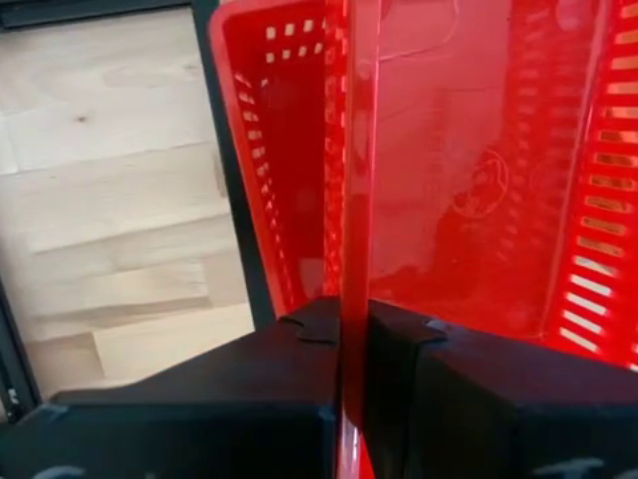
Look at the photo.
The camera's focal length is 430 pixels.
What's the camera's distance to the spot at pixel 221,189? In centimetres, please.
35.5 centimetres
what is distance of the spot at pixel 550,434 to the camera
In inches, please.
1.4 inches
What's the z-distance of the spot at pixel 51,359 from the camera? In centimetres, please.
36.0 centimetres
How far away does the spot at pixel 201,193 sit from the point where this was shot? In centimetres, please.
35.3 centimetres
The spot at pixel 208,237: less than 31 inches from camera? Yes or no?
yes
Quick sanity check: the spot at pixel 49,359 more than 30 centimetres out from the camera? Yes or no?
yes
